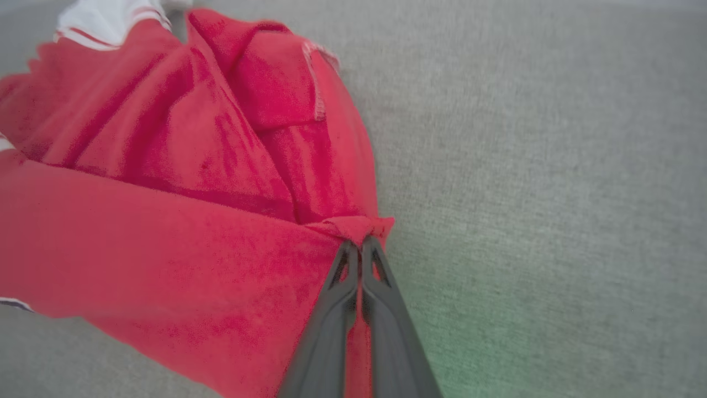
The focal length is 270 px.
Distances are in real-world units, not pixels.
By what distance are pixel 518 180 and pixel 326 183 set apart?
98 millimetres

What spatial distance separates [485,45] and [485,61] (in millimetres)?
15

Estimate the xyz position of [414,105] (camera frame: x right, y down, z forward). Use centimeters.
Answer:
(3.7, -5.6, 16.3)

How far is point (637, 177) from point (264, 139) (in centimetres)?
19.6

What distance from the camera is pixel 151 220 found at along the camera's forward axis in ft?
0.438

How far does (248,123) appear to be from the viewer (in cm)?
15.5

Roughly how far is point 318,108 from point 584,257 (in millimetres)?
149

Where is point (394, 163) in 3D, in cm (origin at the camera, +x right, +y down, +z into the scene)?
(2.3, -2.0, 15.2)

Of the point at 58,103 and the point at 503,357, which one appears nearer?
the point at 503,357

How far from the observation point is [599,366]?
112 mm

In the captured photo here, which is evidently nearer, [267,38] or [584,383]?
[584,383]

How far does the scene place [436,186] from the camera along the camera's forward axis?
144 millimetres

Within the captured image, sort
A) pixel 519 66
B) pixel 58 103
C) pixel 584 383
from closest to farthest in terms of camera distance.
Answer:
pixel 584 383 < pixel 519 66 < pixel 58 103

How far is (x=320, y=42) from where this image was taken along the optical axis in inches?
7.63

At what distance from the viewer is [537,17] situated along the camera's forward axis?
0.586 feet

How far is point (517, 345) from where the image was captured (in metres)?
0.119

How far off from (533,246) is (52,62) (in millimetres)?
372

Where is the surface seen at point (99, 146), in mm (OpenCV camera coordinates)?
(-152, -32, 160)

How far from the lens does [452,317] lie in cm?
12.5

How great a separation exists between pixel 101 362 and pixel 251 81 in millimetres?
182

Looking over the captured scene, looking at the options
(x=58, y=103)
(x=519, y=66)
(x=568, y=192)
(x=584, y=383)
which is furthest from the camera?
(x=58, y=103)

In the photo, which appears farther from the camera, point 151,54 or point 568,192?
point 151,54

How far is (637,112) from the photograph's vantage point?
0.145 metres
